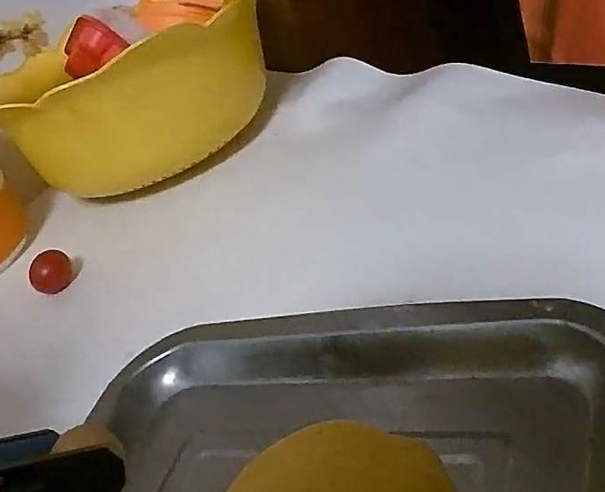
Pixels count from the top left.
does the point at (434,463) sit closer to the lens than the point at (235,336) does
Yes.
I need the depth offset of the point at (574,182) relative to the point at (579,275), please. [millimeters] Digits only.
54
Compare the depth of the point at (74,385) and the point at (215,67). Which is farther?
point at (215,67)
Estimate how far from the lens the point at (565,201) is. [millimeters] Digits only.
294
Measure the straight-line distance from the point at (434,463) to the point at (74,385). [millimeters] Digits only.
212
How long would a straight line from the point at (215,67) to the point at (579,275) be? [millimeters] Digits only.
239
